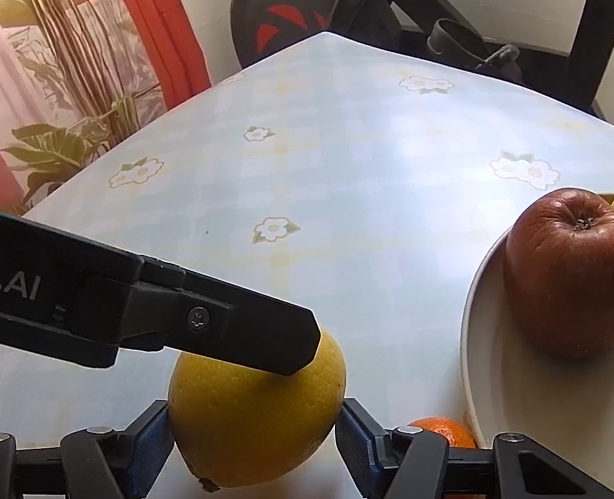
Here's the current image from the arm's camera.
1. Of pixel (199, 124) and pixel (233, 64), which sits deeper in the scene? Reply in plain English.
Ranking pixel (199, 124) and pixel (233, 64) by depth, the farther comes out as pixel (233, 64).
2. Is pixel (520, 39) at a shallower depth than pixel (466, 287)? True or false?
false
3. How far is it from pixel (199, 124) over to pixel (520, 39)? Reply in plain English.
Between pixel (199, 124) and pixel (520, 39), the distance is 33 inches.
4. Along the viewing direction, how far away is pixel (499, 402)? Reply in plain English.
The depth of pixel (499, 402) is 7 inches.
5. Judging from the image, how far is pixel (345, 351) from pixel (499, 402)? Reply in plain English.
The vector from pixel (345, 351) to pixel (499, 402) has a length of 3 inches.
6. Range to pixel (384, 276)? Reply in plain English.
Pixel (384, 276) has a depth from the camera of 9 inches.
